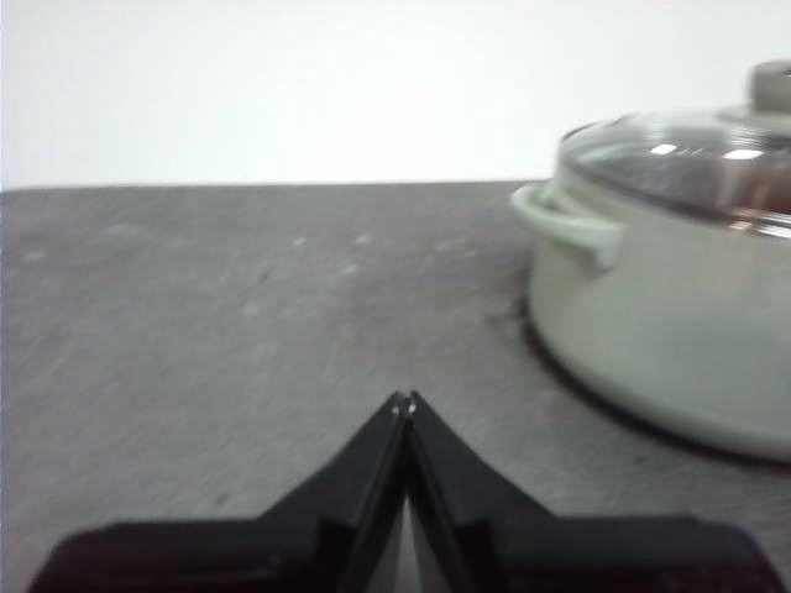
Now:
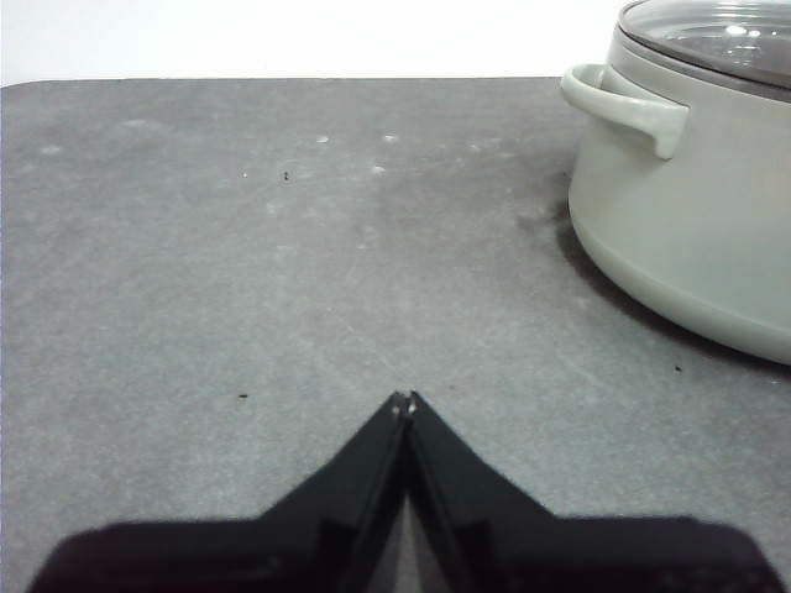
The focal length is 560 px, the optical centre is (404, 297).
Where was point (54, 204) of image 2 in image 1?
[37, 309]
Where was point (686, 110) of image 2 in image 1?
[622, 229]
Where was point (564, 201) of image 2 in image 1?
[524, 300]
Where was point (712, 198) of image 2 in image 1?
[653, 302]
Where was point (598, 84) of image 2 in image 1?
[545, 204]
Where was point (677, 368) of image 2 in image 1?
[639, 460]
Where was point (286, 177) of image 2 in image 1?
[264, 278]
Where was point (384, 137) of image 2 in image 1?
[357, 239]
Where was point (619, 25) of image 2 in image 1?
[563, 152]
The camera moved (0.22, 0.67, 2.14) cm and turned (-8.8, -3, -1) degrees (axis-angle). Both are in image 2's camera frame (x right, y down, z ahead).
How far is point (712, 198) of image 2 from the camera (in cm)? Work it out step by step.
Match in image 1: (653, 302)
Lens distortion: small
Without the rotation = (653, 302) rotated by (8.8, 3, 1) degrees = (692, 219)
Disparity in y = 219 - 198 = 21 px
Pixels from centre = 219 - 297 = -78 px
Depth = (focal length * move down - pixels from centre * move ahead) / disparity = (560 * 0.67 - (-78) * 2.14) / 21 = (375.2 - (-166.92)) / 21 = 542.12 / 21 = 25.8 cm
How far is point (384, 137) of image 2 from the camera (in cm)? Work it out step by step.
Match in image 1: (357, 239)
Lens distortion: small
Without the rotation = (357, 239) rotated by (8.8, 3, 1) degrees = (387, 150)
Disparity in y = 150 - 137 = 13 px
Pixels from centre = 150 - 297 = -147 px
Depth = (focal length * move down - pixels from centre * move ahead) / disparity = (560 * 0.67 - (-147) * 2.14) / 13 = (375.2 - (-314.58)) / 13 = 689.78 / 13 = 53.1 cm
